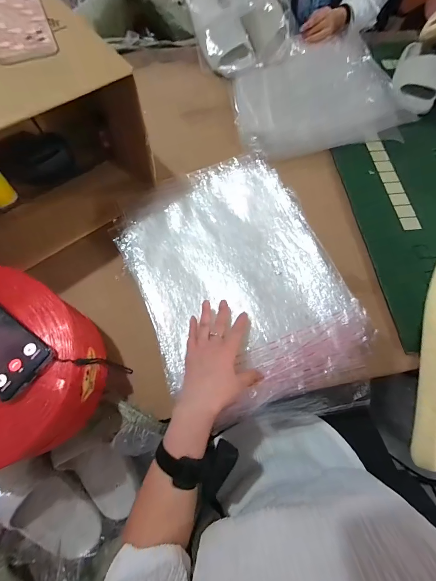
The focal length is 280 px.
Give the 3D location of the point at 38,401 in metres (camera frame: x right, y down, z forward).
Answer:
(-0.215, 0.133, 0.330)

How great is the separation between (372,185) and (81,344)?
0.663m

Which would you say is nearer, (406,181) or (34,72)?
(34,72)

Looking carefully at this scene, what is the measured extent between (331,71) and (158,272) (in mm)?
689

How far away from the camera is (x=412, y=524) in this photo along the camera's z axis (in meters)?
0.261

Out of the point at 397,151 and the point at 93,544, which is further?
the point at 397,151

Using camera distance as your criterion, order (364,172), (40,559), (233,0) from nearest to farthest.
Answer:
(40,559)
(364,172)
(233,0)

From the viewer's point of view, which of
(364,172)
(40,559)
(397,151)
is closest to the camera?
(40,559)

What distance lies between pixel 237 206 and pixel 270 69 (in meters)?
0.466

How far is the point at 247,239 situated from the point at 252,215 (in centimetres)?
5.6

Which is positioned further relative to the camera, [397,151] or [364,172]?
[397,151]

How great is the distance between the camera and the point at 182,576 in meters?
0.299

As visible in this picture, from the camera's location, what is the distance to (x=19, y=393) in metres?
0.329

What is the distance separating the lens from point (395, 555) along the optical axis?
227 mm

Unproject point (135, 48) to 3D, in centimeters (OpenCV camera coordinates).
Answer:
(-24.5, -71.9, 81.7)

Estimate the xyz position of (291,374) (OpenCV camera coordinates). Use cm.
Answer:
(12.0, 13.8, 44.8)

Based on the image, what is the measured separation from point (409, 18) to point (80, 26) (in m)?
1.720

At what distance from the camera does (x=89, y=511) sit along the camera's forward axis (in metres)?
0.500

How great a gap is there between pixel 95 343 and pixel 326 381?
0.388 meters

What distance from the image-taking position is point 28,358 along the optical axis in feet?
1.125

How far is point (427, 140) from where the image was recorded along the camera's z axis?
2.415 feet

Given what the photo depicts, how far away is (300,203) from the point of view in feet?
2.011

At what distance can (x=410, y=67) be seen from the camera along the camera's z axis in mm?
737
